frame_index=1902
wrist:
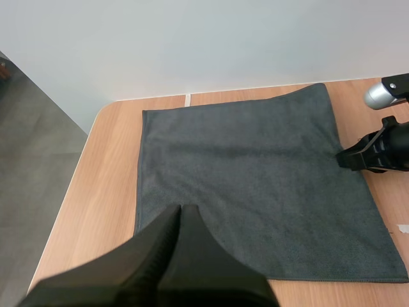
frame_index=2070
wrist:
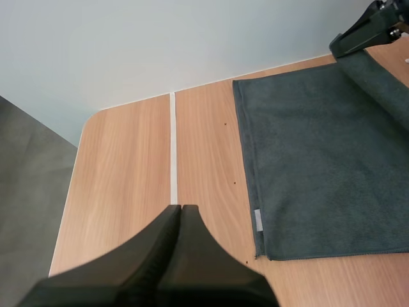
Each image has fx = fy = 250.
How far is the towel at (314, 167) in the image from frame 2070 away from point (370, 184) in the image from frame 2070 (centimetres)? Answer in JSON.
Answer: {"estimate_cm": 7.8}
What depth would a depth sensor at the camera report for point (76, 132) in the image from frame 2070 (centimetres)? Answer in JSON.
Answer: {"estimate_cm": 63.6}
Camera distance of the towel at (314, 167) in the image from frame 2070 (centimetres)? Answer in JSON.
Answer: {"estimate_cm": 38.4}
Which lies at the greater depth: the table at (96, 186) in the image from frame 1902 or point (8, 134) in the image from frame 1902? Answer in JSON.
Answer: {"estimate": "point (8, 134) in the image from frame 1902"}
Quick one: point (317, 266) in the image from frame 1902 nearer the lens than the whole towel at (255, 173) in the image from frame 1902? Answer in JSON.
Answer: {"estimate": true}
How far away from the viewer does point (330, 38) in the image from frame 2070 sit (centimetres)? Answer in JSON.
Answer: {"estimate_cm": 45.7}
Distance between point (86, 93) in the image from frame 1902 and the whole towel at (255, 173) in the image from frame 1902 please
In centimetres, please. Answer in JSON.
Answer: {"estimate_cm": 42.7}
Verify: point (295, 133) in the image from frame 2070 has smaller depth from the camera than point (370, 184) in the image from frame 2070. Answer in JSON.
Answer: {"estimate": false}
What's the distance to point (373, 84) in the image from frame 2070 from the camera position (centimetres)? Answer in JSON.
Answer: {"estimate_cm": 35.0}
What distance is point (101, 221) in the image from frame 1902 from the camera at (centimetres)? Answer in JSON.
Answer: {"estimate_cm": 42.3}
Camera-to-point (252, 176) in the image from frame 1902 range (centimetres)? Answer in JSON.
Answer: {"estimate_cm": 41.8}
